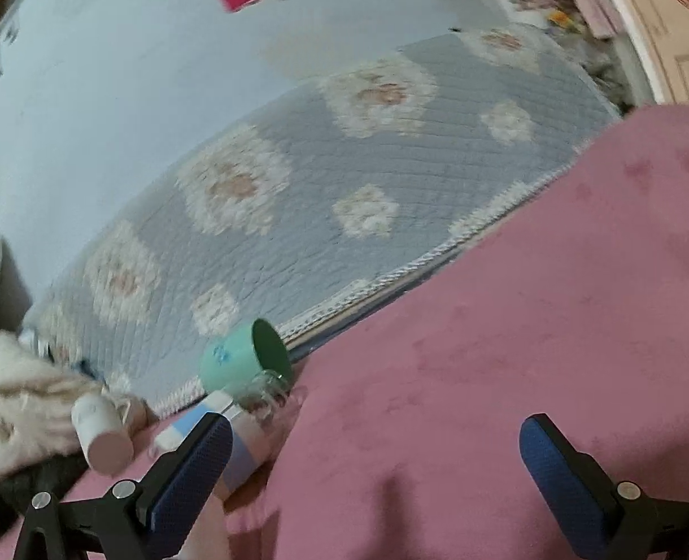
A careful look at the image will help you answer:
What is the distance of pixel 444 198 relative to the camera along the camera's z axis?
1.652ft

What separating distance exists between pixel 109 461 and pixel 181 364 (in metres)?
0.222

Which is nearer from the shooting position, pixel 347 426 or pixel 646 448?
pixel 646 448

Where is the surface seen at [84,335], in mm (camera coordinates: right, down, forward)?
(-564, 101, 588)

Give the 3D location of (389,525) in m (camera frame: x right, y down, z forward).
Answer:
(0.019, 0.118, 0.136)

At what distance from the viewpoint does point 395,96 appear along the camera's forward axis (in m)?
0.525

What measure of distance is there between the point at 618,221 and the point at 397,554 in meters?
0.320

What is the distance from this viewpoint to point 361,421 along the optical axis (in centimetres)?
23.1

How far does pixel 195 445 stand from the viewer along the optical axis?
8.4cm

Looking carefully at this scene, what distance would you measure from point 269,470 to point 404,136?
19.68 inches

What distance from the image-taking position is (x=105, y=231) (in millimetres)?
581

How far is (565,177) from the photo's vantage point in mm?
419

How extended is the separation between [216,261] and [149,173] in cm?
29.0

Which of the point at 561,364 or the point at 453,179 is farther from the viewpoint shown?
the point at 453,179

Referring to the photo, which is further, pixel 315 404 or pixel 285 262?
pixel 285 262

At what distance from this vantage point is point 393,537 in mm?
128

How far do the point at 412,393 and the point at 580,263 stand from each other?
0.177 metres

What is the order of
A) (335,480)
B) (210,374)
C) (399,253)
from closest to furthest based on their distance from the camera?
(335,480) < (210,374) < (399,253)

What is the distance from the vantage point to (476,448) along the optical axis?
0.491ft

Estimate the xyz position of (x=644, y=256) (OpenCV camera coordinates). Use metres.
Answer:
(0.223, -0.025, 0.189)

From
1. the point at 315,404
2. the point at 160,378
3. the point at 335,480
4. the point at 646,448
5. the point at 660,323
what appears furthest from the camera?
the point at 160,378

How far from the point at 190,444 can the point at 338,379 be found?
23.7cm

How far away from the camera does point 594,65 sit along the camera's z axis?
152.7 centimetres
